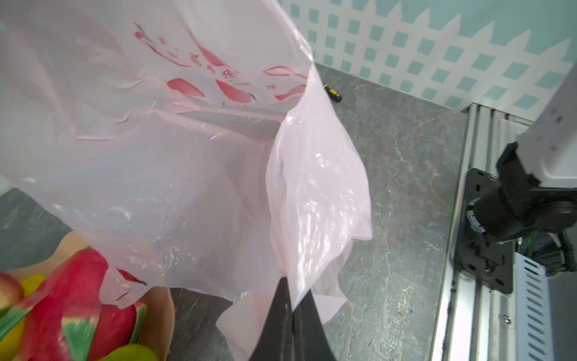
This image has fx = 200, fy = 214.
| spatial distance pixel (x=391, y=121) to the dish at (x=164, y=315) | 51.9cm |
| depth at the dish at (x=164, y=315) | 22.4cm |
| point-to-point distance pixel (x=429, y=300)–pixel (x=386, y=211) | 12.9cm |
